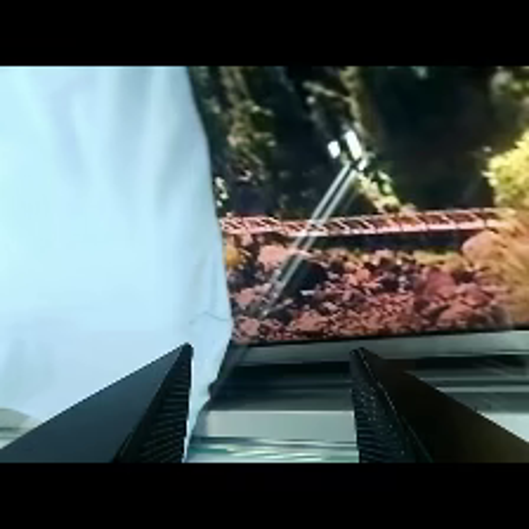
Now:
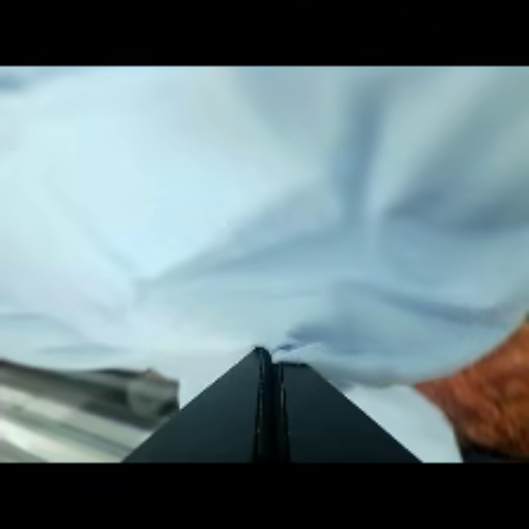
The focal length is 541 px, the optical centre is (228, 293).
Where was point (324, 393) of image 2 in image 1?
on the gripper
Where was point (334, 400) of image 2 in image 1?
on the gripper
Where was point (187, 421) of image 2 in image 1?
on the gripper
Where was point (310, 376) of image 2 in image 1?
on the gripper
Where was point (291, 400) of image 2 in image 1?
on the gripper
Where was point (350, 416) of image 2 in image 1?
on the gripper
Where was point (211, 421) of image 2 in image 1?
on the gripper
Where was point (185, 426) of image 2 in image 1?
on the gripper
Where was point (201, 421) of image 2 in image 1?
on the gripper
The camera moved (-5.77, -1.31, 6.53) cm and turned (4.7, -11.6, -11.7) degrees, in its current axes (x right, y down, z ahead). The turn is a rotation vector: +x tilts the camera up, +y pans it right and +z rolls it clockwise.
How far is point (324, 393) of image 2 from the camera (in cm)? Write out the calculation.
Same point in image 1: it moves with the camera, so can't triangulate
Estimated depth: about 13.6 cm
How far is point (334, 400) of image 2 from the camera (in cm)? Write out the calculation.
Same point in image 1: it moves with the camera, so can't triangulate
Estimated depth: about 13.2 cm
